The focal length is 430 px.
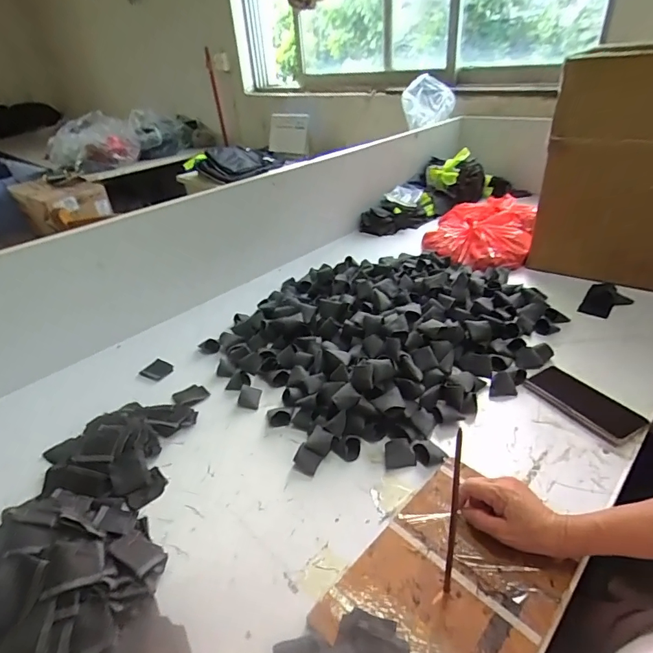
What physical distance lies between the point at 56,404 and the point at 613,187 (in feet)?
3.603

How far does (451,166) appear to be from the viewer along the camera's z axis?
1389 millimetres

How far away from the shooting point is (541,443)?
0.614 metres

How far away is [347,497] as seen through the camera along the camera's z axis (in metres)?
0.565

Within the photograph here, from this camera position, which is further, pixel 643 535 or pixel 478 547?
pixel 478 547

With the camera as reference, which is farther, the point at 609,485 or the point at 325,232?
the point at 325,232

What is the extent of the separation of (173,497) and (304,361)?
30.9cm

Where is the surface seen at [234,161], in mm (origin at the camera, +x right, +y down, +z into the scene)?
(-431, -776, 2017)

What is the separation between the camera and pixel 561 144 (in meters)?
0.847

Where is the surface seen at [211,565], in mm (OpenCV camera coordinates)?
(-134, 277, 498)

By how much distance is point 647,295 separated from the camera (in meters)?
0.903

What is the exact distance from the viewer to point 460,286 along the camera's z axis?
91.3 centimetres

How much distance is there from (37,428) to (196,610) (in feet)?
1.447

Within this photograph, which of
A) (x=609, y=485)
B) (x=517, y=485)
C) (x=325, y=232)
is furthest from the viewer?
(x=325, y=232)

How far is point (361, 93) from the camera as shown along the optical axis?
71.53 inches

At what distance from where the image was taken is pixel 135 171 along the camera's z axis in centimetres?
250.4

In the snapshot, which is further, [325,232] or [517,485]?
[325,232]

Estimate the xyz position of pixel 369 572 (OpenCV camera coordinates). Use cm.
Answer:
(4.8, 27.3, 47.5)

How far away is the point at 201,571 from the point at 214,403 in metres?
0.290

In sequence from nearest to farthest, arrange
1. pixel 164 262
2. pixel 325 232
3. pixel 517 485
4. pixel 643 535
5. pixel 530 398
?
pixel 643 535
pixel 517 485
pixel 530 398
pixel 164 262
pixel 325 232

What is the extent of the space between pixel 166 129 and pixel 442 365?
2463 millimetres

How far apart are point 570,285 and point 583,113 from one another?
365mm

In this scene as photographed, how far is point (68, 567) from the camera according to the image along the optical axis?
16.73 inches
